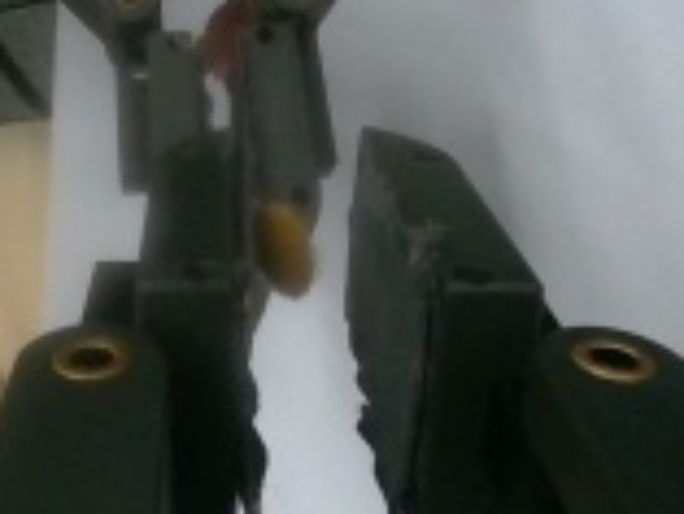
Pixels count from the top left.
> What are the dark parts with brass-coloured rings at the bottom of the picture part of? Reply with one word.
Gripper
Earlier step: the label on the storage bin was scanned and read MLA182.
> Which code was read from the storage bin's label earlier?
It was MLA182.
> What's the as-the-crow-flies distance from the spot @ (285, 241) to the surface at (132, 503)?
Roughly 8.9 cm in a straight line.
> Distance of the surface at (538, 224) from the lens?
Close to 31.8 cm.
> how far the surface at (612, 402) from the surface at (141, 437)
About 3.1 cm.
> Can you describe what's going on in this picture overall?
A dark pair of gripper jaws reaches in from the bottom over a plain white surface. Another dark, jaw-like mechanism comes in from the top left, with some small coloured items near it. The picture is rather blurry.
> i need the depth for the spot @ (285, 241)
Maybe 14.4 cm.
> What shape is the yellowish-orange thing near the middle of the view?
It looks like a small, elongated oval.
